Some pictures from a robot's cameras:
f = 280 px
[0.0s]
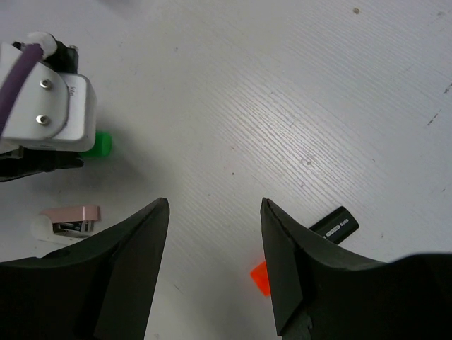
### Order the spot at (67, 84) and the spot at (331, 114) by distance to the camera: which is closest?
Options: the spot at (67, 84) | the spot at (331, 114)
the spot at (67, 84)

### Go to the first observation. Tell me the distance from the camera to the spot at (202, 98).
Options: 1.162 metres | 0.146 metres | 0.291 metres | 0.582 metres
0.291 metres

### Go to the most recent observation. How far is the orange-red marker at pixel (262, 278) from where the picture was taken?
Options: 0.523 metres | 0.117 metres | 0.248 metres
0.248 metres

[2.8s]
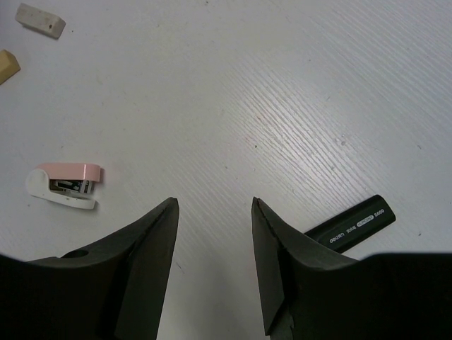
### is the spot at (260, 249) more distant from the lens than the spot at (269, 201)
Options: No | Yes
No

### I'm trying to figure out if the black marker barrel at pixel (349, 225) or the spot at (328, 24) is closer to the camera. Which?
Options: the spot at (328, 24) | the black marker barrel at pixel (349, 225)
the black marker barrel at pixel (349, 225)

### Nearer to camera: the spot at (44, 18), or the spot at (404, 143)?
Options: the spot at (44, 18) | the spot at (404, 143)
the spot at (404, 143)

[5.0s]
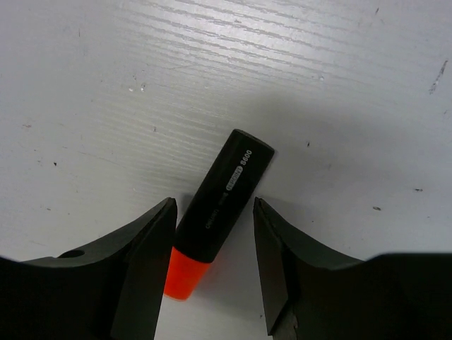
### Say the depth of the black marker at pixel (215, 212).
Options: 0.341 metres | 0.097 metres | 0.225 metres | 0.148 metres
0.148 metres

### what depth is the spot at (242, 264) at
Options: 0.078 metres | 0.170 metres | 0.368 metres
0.170 metres

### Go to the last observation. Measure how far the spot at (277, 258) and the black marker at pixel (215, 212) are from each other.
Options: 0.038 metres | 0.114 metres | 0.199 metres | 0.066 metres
0.066 metres

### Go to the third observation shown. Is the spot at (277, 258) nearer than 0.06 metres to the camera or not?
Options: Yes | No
No

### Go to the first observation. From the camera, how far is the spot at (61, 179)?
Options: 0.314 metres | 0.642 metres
0.314 metres

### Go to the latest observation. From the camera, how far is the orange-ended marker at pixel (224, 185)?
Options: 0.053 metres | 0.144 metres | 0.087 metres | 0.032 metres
0.144 metres

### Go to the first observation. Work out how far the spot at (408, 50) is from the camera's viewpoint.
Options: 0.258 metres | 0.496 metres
0.258 metres

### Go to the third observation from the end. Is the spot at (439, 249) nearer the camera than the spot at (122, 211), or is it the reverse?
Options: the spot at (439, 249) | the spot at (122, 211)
the spot at (439, 249)

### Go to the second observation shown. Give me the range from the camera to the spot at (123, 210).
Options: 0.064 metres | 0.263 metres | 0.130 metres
0.263 metres

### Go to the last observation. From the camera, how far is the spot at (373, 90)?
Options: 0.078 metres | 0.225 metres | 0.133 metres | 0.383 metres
0.133 metres

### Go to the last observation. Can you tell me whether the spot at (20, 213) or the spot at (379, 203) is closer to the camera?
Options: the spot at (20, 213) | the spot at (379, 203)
the spot at (379, 203)

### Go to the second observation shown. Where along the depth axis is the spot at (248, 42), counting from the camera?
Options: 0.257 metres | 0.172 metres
0.257 metres

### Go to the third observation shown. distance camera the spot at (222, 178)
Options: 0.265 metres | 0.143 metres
0.143 metres

